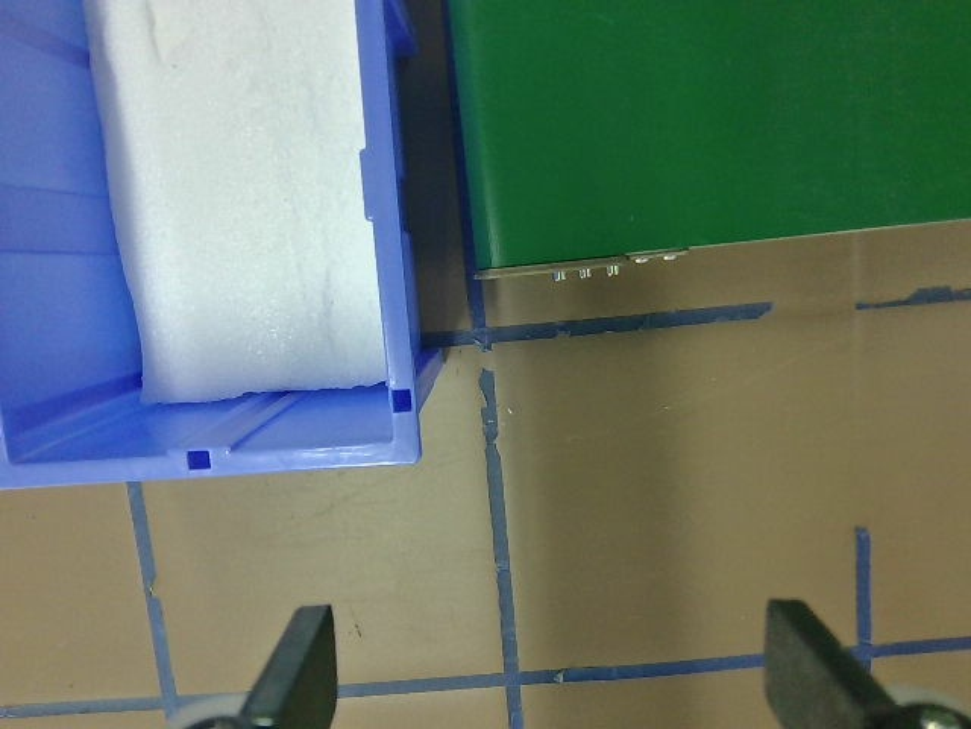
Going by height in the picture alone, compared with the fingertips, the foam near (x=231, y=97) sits higher.
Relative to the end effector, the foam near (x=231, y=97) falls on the left.
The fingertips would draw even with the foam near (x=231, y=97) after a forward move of 0.259 metres.
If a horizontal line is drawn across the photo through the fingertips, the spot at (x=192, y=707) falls below it.
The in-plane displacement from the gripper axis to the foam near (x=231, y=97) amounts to 0.161 metres left and 0.182 metres up.
